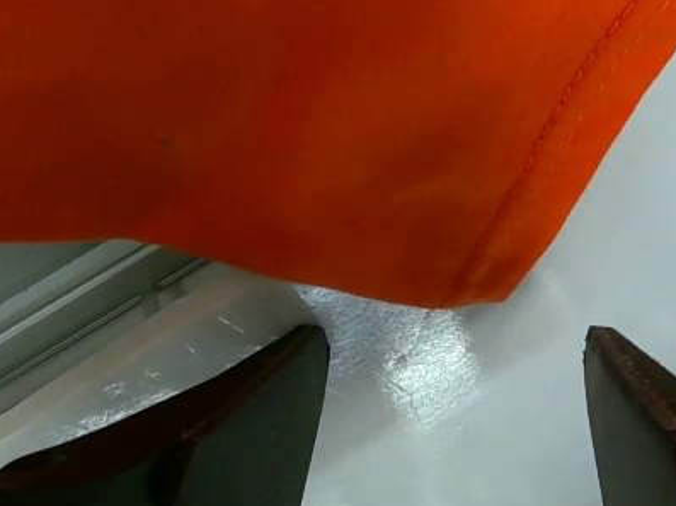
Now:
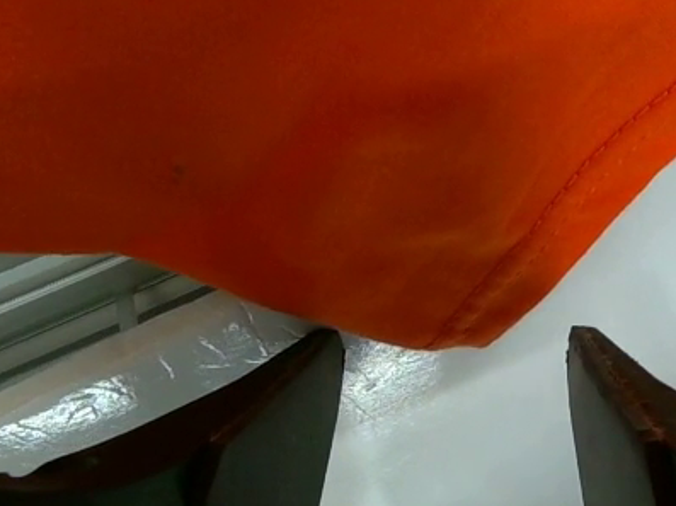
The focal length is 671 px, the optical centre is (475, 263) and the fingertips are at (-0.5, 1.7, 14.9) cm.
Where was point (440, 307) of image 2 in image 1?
[448, 260]
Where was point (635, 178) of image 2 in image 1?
[621, 101]
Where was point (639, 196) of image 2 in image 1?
[629, 122]
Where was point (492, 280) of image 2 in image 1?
[496, 226]
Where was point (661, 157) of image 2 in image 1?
[644, 75]
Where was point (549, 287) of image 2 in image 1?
[556, 228]
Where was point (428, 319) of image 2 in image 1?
[438, 274]
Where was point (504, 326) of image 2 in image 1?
[518, 275]
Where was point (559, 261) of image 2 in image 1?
[560, 199]
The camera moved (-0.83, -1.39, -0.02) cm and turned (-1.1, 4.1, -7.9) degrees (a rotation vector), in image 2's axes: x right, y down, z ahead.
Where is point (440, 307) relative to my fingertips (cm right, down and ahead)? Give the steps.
Same point in image 1: (448, 260)
Lens distortion: small
Without the rotation = (448, 260) rotated by (1.1, -4.1, 7.9) degrees = (401, 240)
Shift in y = 240 - 307 = -67 px
Pixels from centre = 240 - 263 = -23 px
Depth = (focal length × move down - pixels from centre × move ahead) / shift = (671 × (-1.39) - (-23) × (-0.02)) / (-67) = (-932.69 - 0.46) / (-67) = -933.15 / (-67) = 13.9 cm
Right of the camera = (x - centre x) × depth / focal length = (440 - 475) × 13.9 / 671 = -0.7 cm
Down from the camera = (y - centre y) × depth / focal length = (307 - 263) × 13.9 / 671 = 0.9 cm
From the fingertips = (right, down, depth) - fingertips = (-0.7, 0.9, 13.9) - (-0.5, 1.7, 14.9) = (-0.2, -0.8, -1.0) cm
Between the fingers? maybe
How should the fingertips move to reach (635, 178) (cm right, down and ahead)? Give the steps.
Same point in image 1: (621, 101)
Lens distortion: small
Without the rotation = (621, 101) rotated by (1.1, -4.1, 7.9) degrees = (594, 108)
Shift in y = 108 - 178 = -70 px
Pixels from centre = 108 - 263 = -155 px
Depth = (focal length × move down - pixels from centre × move ahead) / shift = (671 × (-1.39) - (-155) × (-0.02)) / (-70) = (-932.69 - 3.1) / (-70) = -935.79 / (-70) = 13.4 cm
Right of the camera = (x - centre x) × depth / focal length = (635 - 475) × 13.4 / 671 = 3.2 cm
Down from the camera = (y - centre y) × depth / focal length = (178 - 263) × 13.4 / 671 = -1.7 cm
From the fingertips = (right, down, depth) - fingertips = (3.2, -1.7, 13.4) - (-0.5, 1.7, 14.9) = (3.7, -3.4, -1.5) cm
Between the fingers? no
